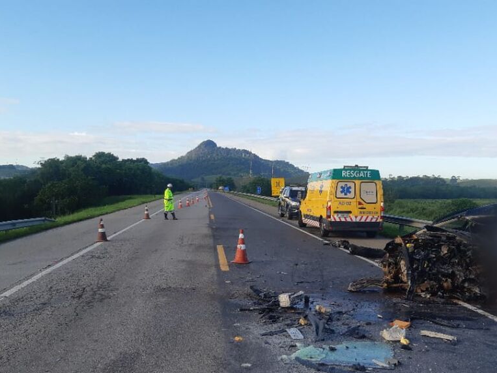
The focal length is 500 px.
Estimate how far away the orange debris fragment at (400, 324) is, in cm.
675.0
